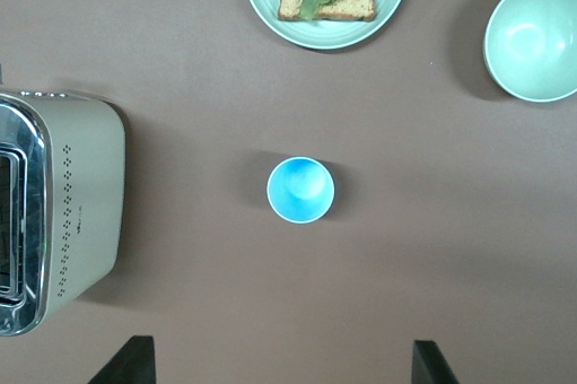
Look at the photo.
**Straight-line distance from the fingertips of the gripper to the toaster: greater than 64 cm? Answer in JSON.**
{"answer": false}

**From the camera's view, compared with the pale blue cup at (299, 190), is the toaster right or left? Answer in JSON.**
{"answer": "left"}

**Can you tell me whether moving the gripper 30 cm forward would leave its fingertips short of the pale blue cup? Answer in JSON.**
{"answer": true}

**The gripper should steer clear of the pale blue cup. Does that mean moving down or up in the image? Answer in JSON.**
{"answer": "down"}

